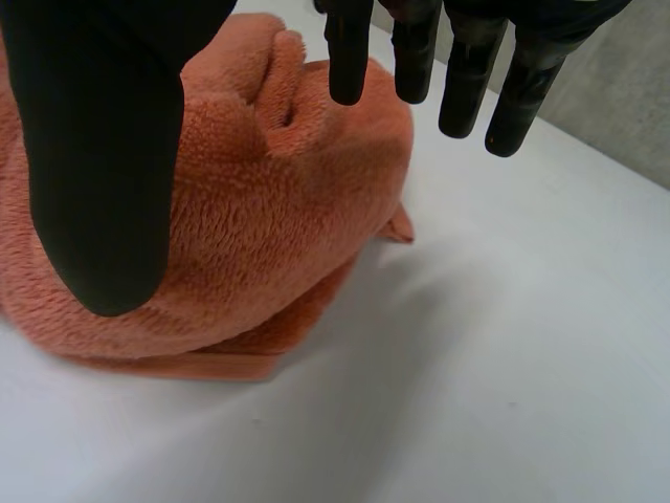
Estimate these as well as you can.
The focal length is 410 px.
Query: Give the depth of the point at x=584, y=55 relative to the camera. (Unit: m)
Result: 0.563 m
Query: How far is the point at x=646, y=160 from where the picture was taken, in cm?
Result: 54.3 cm
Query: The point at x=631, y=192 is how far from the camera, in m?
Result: 0.475 m
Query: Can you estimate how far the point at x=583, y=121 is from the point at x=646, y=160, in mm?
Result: 97 mm
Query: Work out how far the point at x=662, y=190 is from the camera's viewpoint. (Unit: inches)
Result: 20.4 in
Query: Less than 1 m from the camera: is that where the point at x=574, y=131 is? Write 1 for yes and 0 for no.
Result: 1
